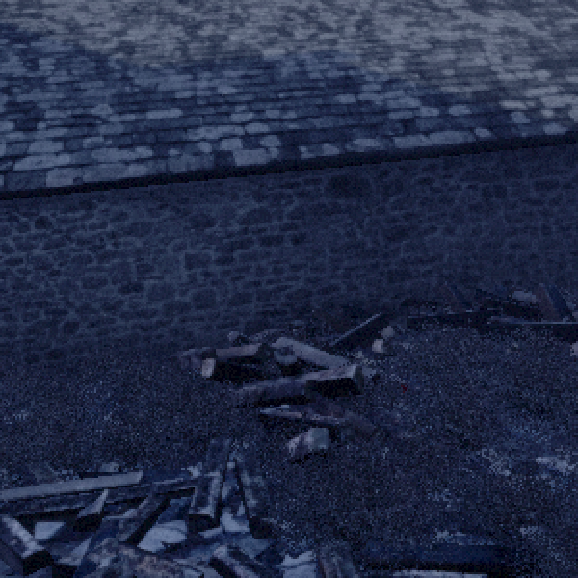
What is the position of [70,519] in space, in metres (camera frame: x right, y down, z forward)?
(-1.87, 1.91, 5.39)

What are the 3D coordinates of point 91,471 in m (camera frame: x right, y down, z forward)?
(-1.92, 1.71, 6.08)

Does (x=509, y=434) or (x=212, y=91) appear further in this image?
(x=212, y=91)

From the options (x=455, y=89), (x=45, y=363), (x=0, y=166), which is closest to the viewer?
(x=0, y=166)

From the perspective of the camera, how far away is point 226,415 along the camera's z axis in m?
6.78

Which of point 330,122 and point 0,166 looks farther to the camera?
point 330,122

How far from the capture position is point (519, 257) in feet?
33.3

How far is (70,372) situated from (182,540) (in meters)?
4.24

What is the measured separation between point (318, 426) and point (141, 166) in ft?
15.0

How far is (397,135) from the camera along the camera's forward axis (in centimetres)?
935

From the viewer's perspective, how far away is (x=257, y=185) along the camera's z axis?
29.5 feet

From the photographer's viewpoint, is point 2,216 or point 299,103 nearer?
point 2,216

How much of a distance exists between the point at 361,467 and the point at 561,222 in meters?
6.71

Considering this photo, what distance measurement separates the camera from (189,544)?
201 inches

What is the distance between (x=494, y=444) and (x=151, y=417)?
3.42m

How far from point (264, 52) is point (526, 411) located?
7.12 metres

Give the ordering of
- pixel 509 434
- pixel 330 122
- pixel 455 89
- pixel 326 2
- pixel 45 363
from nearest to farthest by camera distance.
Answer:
pixel 509 434
pixel 45 363
pixel 330 122
pixel 455 89
pixel 326 2

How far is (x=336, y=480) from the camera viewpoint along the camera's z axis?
16.9ft

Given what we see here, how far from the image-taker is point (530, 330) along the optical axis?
8.27m

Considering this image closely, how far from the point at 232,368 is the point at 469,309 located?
13.1 feet

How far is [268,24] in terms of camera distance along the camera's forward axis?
10.9 meters

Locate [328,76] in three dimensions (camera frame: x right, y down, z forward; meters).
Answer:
(0.65, -3.64, 10.11)

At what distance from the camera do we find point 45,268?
8.54 meters
